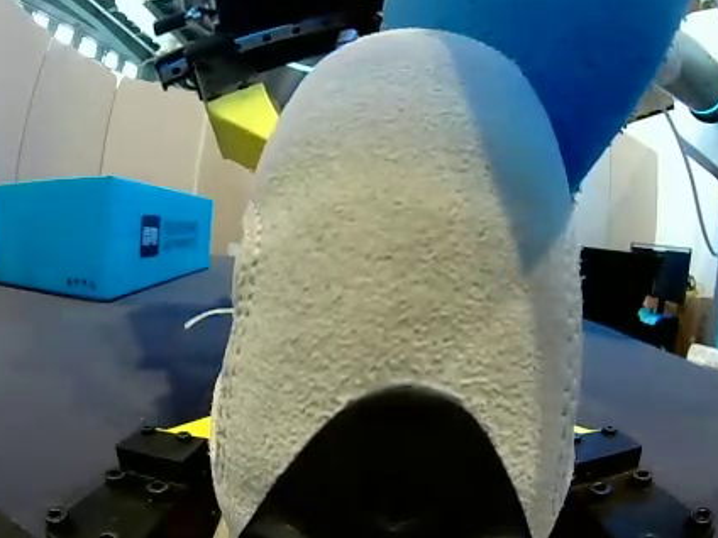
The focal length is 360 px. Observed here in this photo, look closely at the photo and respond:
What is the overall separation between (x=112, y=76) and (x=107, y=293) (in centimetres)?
239.5

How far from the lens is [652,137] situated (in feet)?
7.52

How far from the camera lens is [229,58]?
0.14 m

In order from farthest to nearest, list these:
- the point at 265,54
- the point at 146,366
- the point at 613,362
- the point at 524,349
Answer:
the point at 613,362
the point at 146,366
the point at 265,54
the point at 524,349

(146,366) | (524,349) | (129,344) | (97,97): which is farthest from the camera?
(97,97)

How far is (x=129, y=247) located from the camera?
374 mm

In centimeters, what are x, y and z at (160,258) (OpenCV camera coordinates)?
(-28.8, -1.7, 46.2)

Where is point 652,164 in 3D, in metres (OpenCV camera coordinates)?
(2.501, -0.921, 2.213)

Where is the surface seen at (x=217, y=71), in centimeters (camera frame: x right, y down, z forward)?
(-6.4, -8.7, 13.2)

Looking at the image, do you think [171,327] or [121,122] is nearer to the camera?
[171,327]

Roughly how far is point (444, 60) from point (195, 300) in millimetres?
415

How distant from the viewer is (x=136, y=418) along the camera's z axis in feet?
0.46

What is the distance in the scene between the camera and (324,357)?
0.05 m

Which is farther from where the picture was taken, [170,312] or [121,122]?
[121,122]

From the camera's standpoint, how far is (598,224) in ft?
6.89

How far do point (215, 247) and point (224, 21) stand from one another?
2.58 m

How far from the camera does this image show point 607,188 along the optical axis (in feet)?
6.87

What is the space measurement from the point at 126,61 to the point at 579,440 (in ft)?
21.45

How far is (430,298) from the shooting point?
0.05 m

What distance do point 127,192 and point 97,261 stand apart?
0.09 metres

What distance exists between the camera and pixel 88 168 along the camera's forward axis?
179.1cm

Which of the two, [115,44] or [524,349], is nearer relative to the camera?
[524,349]

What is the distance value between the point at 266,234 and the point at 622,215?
9.602 feet
